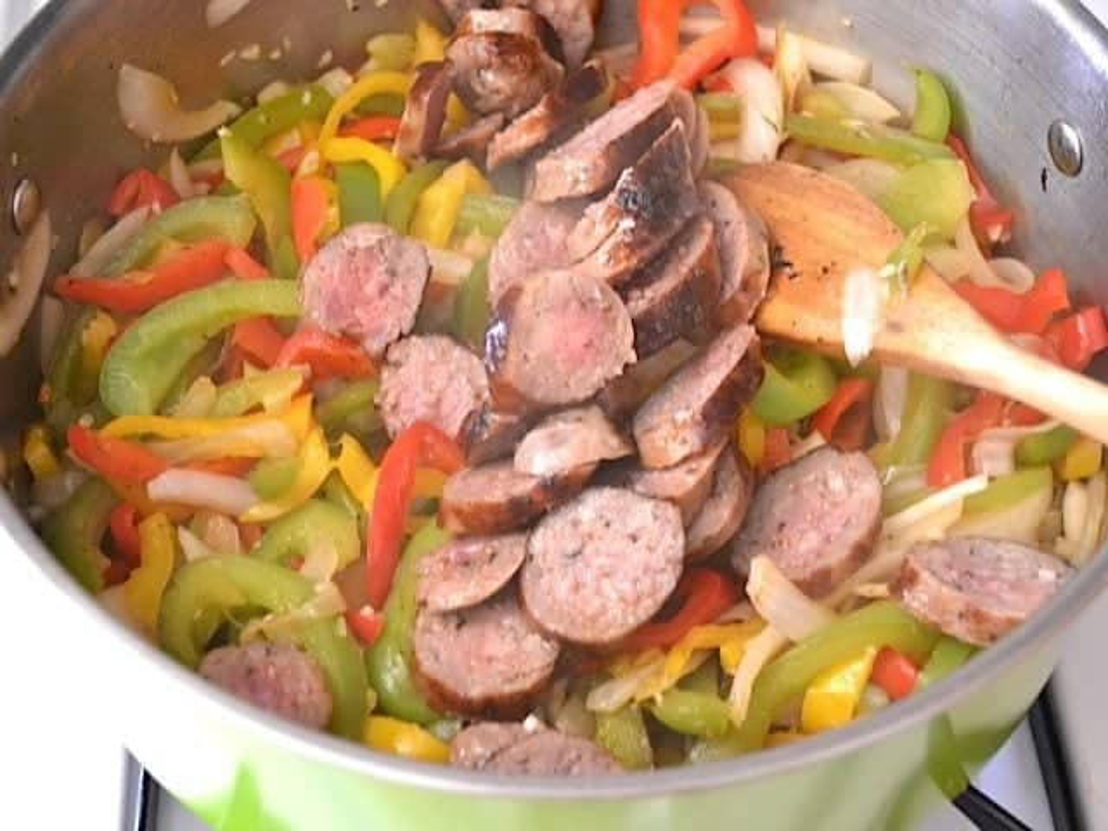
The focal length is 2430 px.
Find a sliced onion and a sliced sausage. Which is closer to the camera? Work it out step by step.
Sliced onion: pixel (165, 109), depth ≈ 67.1 cm
Sliced sausage: pixel (979, 586), depth ≈ 57.1 cm
Comparison: 57.1 < 67.1
Answer: sliced sausage
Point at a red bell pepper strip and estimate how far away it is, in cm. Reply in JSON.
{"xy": [399, 499], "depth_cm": 60.0}
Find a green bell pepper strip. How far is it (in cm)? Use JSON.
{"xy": [267, 594], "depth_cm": 58.3}
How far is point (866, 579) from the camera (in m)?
0.598
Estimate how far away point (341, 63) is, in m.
0.708
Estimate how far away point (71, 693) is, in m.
0.619
